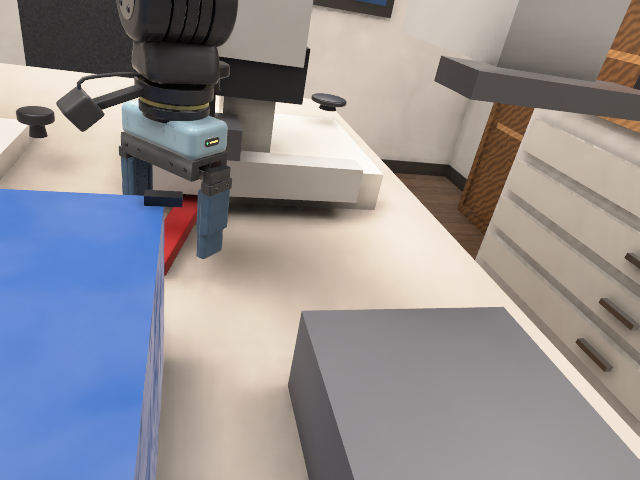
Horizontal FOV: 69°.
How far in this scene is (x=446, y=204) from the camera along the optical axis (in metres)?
2.942

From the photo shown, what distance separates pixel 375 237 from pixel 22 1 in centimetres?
154.7

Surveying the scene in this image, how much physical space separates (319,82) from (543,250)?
1.695m

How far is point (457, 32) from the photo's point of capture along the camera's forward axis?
1.390ft

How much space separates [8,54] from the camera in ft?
7.894

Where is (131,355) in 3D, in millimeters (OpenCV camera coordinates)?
(-78, 48, 191)

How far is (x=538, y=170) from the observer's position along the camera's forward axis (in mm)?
1905

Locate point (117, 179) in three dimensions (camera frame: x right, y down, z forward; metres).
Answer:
(-0.293, -0.087, 0.667)

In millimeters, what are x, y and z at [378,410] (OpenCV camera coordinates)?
(35, 102, 277)

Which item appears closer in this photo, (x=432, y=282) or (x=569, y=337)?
(x=432, y=282)

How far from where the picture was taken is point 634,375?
145.6 cm

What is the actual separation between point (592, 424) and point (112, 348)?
0.955ft

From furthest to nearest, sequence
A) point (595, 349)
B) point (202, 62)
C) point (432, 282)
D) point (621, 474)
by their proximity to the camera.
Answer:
point (595, 349), point (432, 282), point (202, 62), point (621, 474)

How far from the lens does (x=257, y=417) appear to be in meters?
0.354

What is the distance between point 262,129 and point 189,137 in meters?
0.254

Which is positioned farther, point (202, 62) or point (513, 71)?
point (202, 62)

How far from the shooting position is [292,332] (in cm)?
44.4

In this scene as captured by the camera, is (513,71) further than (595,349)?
No

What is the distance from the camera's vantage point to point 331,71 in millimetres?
2839

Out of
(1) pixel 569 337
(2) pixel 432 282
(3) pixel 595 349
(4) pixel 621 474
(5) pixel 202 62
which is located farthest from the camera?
(1) pixel 569 337

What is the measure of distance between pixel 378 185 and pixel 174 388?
1.454ft

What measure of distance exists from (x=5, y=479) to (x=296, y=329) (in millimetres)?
318

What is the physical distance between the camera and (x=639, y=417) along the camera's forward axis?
1.437 metres
